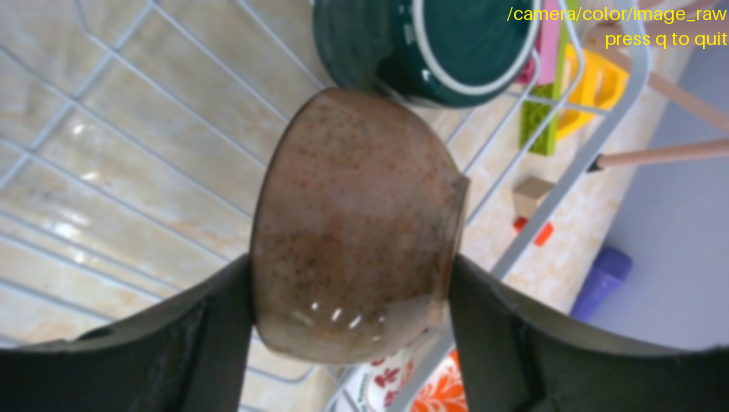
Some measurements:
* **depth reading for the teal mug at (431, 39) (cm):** 15
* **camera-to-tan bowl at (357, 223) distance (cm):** 12
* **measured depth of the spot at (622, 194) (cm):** 48
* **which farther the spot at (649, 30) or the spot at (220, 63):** spot at (649, 30)
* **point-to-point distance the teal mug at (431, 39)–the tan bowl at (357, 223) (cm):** 8
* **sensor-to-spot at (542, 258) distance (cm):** 43
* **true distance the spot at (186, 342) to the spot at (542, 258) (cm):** 43
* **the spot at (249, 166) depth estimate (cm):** 24
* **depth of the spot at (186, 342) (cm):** 8
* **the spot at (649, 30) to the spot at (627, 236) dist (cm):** 33
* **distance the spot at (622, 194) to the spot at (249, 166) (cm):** 47
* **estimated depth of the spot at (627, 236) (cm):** 52
